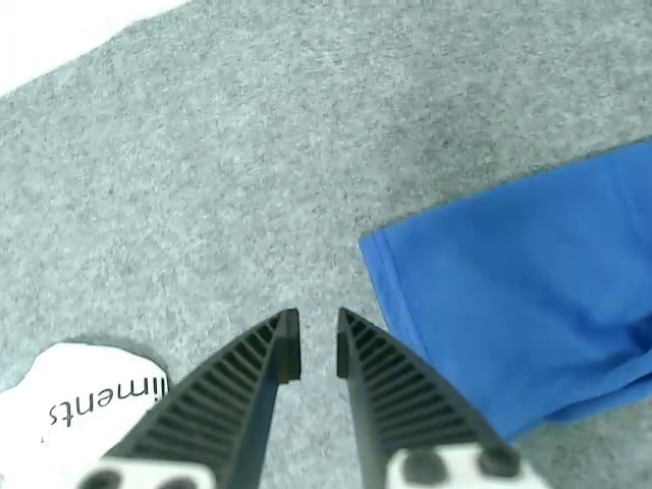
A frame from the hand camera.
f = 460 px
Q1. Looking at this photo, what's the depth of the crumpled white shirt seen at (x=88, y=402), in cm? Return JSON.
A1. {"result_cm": 30.7}

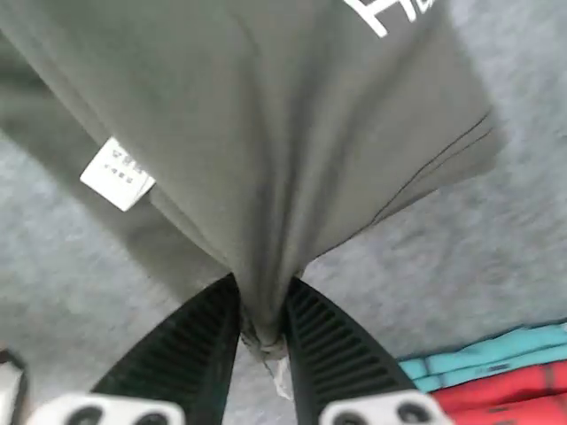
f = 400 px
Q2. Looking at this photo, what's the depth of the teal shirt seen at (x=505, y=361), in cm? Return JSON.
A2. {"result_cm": 21.1}

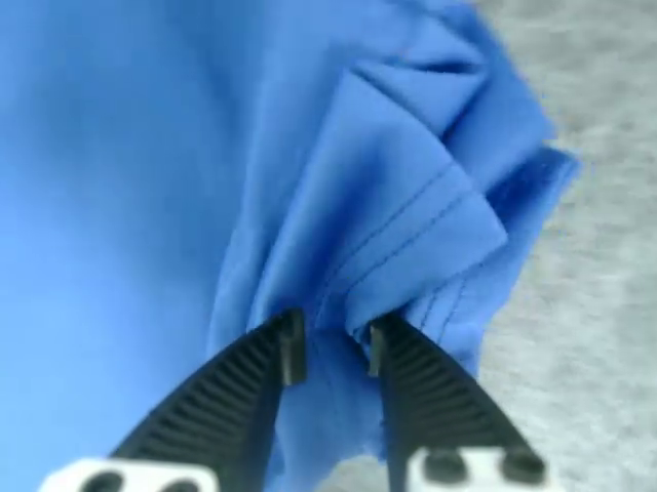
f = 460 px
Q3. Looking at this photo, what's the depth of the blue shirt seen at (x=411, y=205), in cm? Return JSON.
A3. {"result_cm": 12.0}

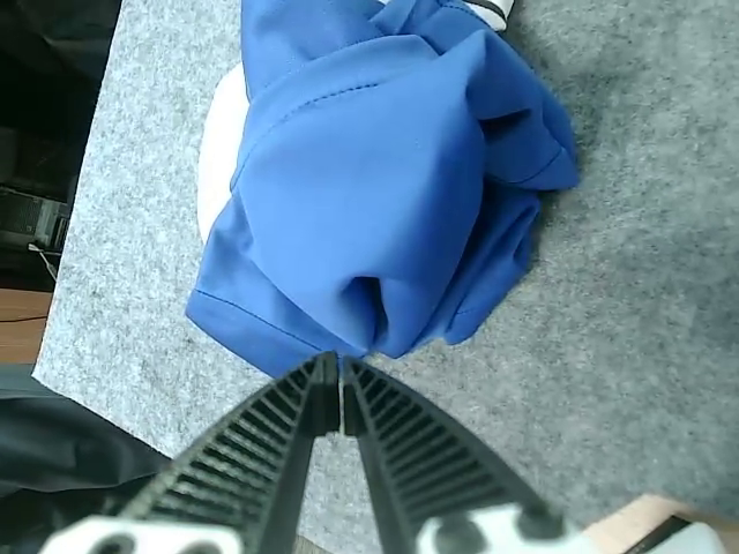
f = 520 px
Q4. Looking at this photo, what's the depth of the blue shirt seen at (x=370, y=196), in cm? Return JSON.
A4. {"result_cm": 16.6}

